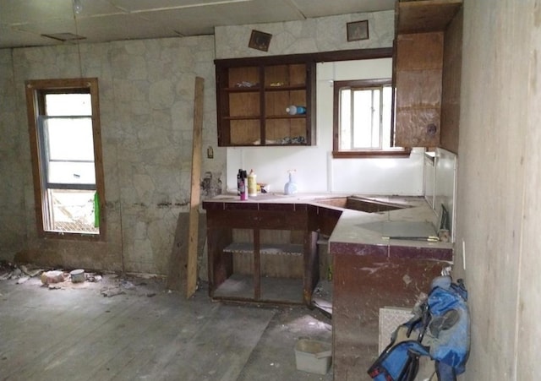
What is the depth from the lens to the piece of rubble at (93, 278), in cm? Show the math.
Edges: (85, 277), (102, 277)
Physical size across the line of sight: about 18.4 cm
Apparent size = 102 - 85 = 17 px
Focal length: about 420 px
Distance from the camera = focal length * physical size / apparent size = 420 * 18.4 / 17 = 454.6 cm
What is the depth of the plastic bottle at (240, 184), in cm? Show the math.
Edges: (239, 168), (240, 196)
Physical size across the line of sight: about 24.8 cm
Apparent size = sqrt((240 - 239)^2 + (196 - 168)^2) = 28 px
Distance from the camera = focal length * physical size / apparent size = 420 * 24.8 / 28 = 372.0 cm
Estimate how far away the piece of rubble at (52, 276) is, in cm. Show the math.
Edges: (40, 279), (64, 275)
Physical size across the line of sight: about 25.4 cm
Apparent size = sqrt((64 - 40)^2 + (279 - 275)^2) = 24 px
Distance from the camera = focal length * physical size / apparent size = 420 * 25.4 / 24 = 444.5 cm
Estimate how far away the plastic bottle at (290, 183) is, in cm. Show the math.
Edges: (290, 170), (290, 194)
Physical size across the line of sight: about 22.9 cm
Apparent size = 194 - 170 = 24 px
Distance from the camera = focal length * physical size / apparent size = 420 * 22.9 / 24 = 400.8 cm
